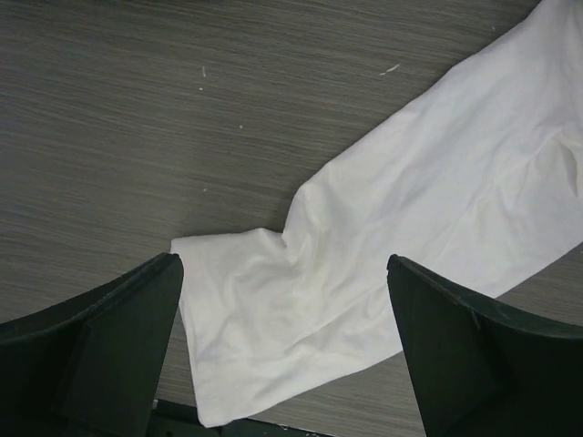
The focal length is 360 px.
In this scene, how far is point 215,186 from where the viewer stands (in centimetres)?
35.8

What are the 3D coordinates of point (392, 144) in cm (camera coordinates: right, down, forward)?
(9.9, -7.6, 35.6)

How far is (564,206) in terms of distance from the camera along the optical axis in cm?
35.5

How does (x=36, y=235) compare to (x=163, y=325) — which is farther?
(x=36, y=235)

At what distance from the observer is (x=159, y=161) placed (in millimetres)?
358

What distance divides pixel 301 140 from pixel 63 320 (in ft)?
0.99

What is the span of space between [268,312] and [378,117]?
22.4 centimetres

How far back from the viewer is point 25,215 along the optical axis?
35.8 centimetres

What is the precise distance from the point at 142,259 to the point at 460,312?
13.04 inches

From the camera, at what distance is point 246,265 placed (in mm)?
356

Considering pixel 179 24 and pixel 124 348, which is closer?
pixel 124 348

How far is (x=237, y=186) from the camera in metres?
0.36

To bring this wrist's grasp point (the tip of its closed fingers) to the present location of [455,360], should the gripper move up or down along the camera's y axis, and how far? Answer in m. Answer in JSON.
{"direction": "down", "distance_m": 0.018}

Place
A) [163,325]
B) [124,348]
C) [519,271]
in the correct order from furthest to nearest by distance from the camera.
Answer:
[519,271] > [163,325] > [124,348]

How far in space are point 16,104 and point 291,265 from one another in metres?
0.32

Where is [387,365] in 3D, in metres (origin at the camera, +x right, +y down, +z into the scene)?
(0.095, 0.145, 0.356)

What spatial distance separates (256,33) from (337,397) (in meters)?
0.38

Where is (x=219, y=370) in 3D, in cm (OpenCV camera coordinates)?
(-7.3, 15.1, 35.7)

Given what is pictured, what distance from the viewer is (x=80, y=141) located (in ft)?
1.18

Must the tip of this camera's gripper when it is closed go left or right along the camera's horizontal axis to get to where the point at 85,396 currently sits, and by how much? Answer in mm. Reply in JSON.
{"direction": "left", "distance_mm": 43}

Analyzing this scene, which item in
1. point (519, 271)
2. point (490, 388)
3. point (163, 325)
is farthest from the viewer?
point (519, 271)

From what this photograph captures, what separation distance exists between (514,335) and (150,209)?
0.34 meters

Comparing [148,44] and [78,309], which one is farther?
[148,44]

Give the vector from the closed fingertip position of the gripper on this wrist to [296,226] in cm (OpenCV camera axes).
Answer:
(0.7, -1.3, 20.7)

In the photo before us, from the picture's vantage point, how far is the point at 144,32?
0.36m

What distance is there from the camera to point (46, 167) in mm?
359

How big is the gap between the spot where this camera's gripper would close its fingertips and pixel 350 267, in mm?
218
